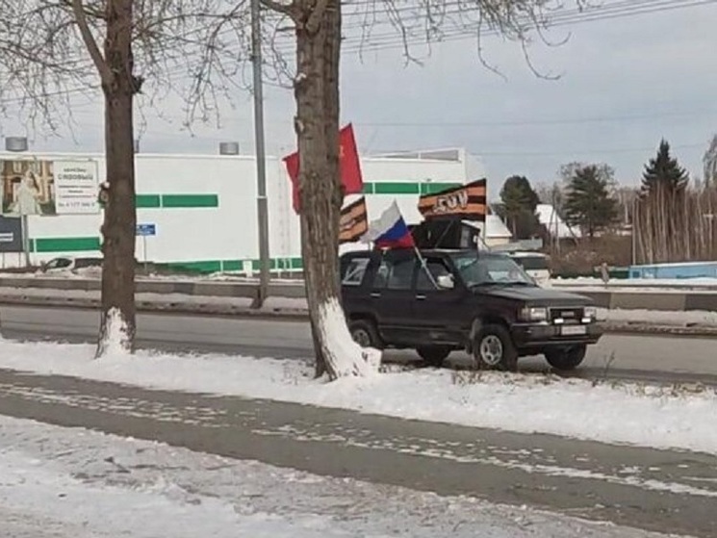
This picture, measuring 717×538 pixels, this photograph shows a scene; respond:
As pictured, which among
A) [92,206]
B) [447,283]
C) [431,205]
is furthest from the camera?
[92,206]

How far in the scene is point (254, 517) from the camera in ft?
25.9

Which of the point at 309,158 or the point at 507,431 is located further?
the point at 309,158

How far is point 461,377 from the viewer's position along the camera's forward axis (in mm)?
14219

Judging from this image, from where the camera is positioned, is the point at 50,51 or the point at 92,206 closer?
the point at 50,51

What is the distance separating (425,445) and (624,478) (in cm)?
218

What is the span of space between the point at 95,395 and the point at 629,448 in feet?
22.9

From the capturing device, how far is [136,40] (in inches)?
703

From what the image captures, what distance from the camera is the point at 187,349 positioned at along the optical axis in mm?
21749

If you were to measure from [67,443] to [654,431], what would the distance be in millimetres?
5215

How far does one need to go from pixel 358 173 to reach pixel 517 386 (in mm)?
6334

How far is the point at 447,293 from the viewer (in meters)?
17.3

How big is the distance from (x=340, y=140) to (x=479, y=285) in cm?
295

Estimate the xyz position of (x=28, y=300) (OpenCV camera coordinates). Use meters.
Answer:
(-11.78, 1.13, 44.06)

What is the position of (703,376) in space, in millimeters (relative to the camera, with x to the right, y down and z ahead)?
(4513, 1412, 16174)

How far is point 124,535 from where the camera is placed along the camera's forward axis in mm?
7460

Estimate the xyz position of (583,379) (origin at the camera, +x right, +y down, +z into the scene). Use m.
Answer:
(2.72, 1.34, 14.94)

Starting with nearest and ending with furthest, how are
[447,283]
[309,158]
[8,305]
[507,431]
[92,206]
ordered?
[507,431] → [309,158] → [447,283] → [8,305] → [92,206]

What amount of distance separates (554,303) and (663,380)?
5.86 feet

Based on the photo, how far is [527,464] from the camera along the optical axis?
969 cm

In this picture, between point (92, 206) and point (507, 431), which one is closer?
point (507, 431)

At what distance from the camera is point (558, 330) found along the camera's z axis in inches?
647

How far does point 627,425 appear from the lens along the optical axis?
1115 centimetres
